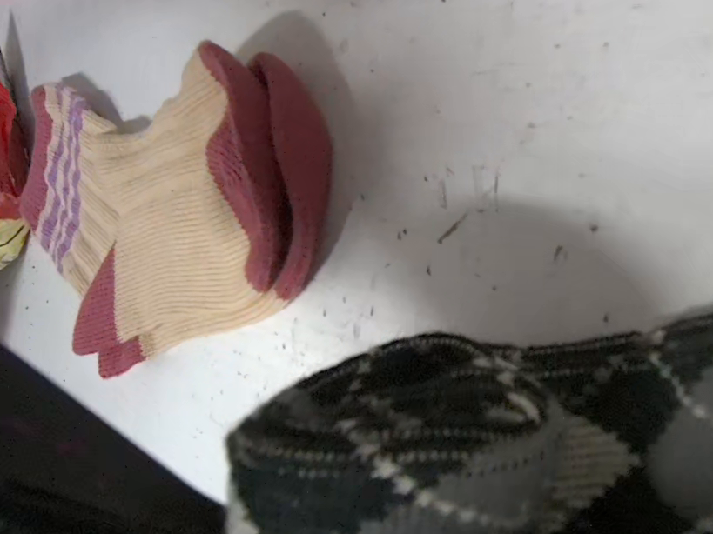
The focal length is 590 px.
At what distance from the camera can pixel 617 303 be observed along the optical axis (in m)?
0.100

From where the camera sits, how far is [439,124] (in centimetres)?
13.8

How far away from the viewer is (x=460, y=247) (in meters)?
0.133

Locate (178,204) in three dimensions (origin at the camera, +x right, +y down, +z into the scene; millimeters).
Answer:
(-61, -22, 242)

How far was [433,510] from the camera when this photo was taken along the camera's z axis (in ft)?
0.244

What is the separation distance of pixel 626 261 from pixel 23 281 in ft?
1.612

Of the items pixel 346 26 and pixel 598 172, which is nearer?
pixel 598 172

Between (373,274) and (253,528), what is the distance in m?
0.085

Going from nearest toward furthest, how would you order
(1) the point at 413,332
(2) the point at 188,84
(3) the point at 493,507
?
1. (3) the point at 493,507
2. (1) the point at 413,332
3. (2) the point at 188,84

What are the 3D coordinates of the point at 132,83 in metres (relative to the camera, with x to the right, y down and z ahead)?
(-0.100, -0.082, 0.315)

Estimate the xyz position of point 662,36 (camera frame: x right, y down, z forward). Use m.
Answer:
(0.052, -0.037, 0.090)

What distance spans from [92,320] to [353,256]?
16.7 cm

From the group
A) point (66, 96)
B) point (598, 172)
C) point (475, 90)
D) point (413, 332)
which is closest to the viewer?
point (598, 172)

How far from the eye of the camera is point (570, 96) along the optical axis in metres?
0.106

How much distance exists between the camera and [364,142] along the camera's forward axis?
0.536ft

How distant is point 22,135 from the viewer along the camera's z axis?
1.617 ft

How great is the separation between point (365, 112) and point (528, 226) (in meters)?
0.065

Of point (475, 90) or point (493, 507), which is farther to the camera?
point (475, 90)

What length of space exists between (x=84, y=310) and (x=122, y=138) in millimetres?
73

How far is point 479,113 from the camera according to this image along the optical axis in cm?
12.7

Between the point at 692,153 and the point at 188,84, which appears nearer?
the point at 692,153

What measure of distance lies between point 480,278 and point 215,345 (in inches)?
5.48

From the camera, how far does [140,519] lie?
9.7 centimetres
